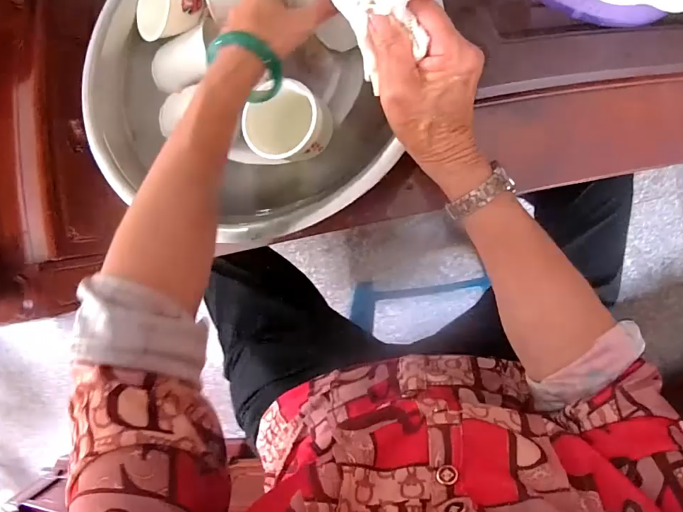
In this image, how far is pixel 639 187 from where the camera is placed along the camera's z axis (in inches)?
32.10

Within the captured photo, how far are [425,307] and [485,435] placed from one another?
714mm

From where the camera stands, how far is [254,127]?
1.165 ft

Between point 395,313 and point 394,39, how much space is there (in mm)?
771

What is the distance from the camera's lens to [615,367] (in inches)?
9.25

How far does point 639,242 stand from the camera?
0.825 meters

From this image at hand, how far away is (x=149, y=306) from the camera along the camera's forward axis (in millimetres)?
215

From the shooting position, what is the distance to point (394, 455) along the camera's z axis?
0.230 m

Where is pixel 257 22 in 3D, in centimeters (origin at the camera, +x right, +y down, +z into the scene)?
(-6.4, -17.7, 29.3)

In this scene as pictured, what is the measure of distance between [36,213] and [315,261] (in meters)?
0.632

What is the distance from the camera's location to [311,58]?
0.396 m

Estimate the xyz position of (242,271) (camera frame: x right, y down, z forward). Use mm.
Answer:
(-123, 19, 536)

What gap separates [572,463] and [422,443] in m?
0.096

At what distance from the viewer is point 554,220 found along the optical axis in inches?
18.19

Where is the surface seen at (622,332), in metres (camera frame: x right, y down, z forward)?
(0.187, 0.052, 0.244)

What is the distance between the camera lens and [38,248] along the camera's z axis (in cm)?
73.0
